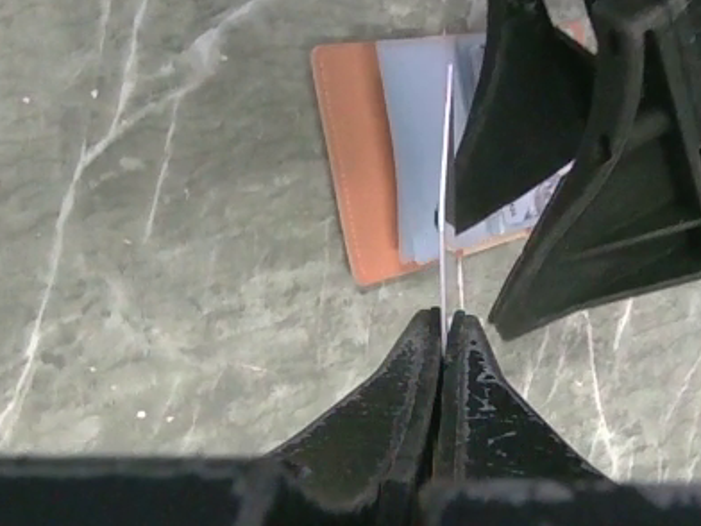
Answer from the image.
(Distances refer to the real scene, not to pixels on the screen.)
Find the distance between the point at (548, 115) and the point at (228, 59). Roughly is fine.
approx. 0.13 m

What distance is the point at (217, 253) from the camera at? Roughly is fine.
approx. 0.33 m

How far away does the point at (228, 59) sit from the point where this was shot? Roughly is fine.
approx. 0.33 m

whats closer to the camera the point at (472, 15) or the point at (548, 115)
the point at (548, 115)

